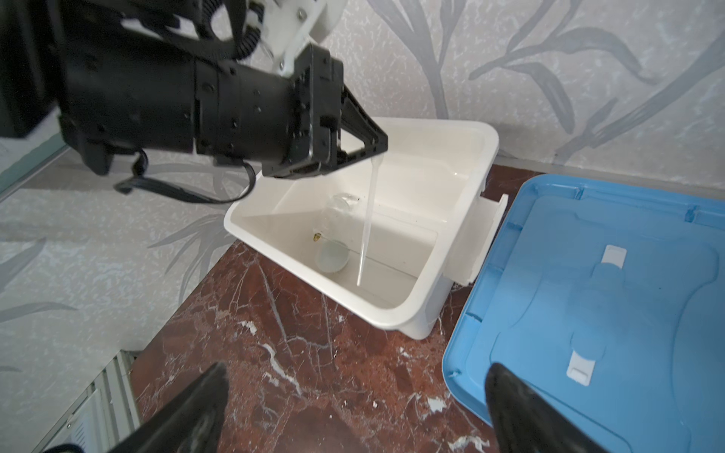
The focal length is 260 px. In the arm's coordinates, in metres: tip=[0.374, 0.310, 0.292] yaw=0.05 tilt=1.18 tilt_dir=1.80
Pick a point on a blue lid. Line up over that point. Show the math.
Blue lid: pixel (600, 284)
Spot straight below the gripper: (445, 423)
Error right in the image ~ 0.209 m
Error up in the image ~ 0.120 m
Image right, in the arm's axes = (cos(yaw), sin(yaw)) = (cos(0.05), sin(0.05)) = (0.999, 0.050)
Image up, in the arm's axes = (-sin(yaw), cos(yaw)) = (-0.050, 0.999)
Move = error right * image right + error up * image up = 0.209 * (0.999, 0.050) + 0.120 * (-0.050, 0.999) = (0.203, 0.130) m
Goal = tip + move = (0.374, 0.310) + (0.203, 0.130) = (0.577, 0.440) m
Length of the move = sqrt(0.203**2 + 0.130**2) = 0.241 m
Lined up to begin with (within 0.02 m)? 0.241 >= 0.02, so no
